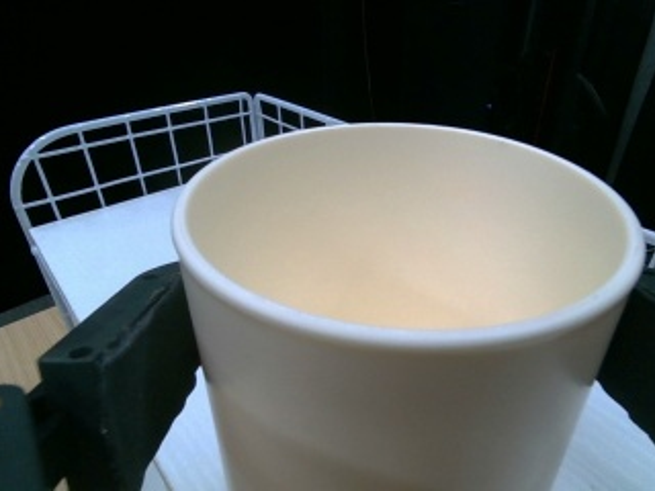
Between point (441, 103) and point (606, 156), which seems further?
point (606, 156)

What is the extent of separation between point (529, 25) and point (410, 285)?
176.9 cm

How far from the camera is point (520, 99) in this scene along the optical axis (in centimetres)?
168.0

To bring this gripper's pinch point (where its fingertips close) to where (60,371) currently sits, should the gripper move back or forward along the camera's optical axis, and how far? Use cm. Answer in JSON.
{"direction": "back", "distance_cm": 5.1}

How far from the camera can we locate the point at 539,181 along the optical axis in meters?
0.089

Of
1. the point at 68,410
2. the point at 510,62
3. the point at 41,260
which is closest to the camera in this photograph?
the point at 68,410

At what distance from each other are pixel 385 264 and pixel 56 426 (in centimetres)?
8.2

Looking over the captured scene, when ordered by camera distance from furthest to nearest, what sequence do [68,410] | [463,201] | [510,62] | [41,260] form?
[510,62] > [41,260] > [463,201] > [68,410]

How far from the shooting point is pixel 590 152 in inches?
66.68

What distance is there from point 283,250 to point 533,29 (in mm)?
1791

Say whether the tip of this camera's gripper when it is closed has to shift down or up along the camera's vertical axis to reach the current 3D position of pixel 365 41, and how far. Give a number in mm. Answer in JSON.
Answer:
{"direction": "up", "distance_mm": 657}

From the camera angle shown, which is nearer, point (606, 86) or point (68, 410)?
point (68, 410)

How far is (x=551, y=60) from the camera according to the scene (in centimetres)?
158.0

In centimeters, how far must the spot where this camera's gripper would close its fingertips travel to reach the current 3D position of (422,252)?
1.2

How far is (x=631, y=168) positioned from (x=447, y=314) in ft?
6.334

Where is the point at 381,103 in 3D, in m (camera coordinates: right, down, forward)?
(0.189, -0.493, 1.531)

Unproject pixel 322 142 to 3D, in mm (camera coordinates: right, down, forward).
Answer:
(-1, -23, 101)

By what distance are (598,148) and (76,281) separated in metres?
1.936

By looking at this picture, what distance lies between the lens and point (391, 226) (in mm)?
116

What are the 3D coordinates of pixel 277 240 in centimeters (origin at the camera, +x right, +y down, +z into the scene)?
(-1.1, -0.1, 10.2)

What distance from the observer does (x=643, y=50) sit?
155.9 centimetres

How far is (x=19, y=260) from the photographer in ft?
4.514

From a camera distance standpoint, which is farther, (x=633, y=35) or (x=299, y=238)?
(x=633, y=35)

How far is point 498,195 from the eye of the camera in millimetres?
97

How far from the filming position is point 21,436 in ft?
0.178

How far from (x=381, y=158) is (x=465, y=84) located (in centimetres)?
160.7

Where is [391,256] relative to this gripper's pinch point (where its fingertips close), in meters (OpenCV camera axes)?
(0.003, -0.003, 0.009)
